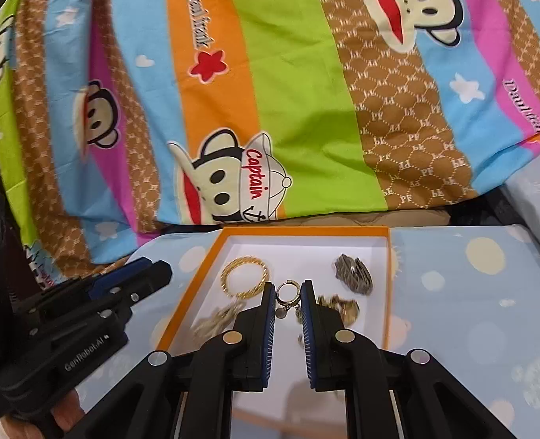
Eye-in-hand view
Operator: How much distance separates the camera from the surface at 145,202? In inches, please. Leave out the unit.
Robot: 18.6
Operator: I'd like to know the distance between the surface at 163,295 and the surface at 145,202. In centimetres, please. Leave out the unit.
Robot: 25.0
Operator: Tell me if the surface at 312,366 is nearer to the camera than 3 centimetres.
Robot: Nope.
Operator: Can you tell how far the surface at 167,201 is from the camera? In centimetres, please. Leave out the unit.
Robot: 45.4
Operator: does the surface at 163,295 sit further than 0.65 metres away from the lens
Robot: Nope.
